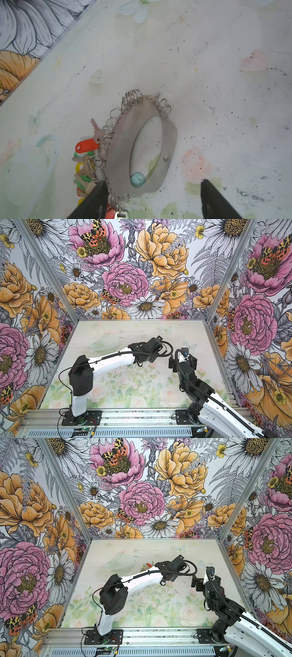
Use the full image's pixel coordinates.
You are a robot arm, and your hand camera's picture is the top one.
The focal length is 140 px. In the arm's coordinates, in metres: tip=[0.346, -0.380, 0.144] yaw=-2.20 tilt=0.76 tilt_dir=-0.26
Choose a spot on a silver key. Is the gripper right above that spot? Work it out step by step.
Silver key: pixel (121, 218)
Spot straight below the gripper: (179, 164)
Error right in the image ≈ -0.101 m
Error up in the image ≈ -0.084 m
Image right, in the arm's axes = (cos(yaw), sin(yaw)) = (cos(-2.20), sin(-2.20)) = (-0.589, -0.808)
Image up, in the arm's axes = (-sin(yaw), cos(yaw)) = (0.808, -0.589)
Move = error right × image right + error up × image up = -0.101 × (-0.589, -0.808) + (-0.084) × (0.808, -0.589) = (-0.008, 0.131) m
Goal = tip + move = (0.346, -0.380) + (-0.008, 0.131) = (0.338, -0.249) m
Distance to move = √((-0.008)² + 0.131²) = 0.131 m
Lined up (within 0.02 m)? 0.131 ≥ 0.02, so no
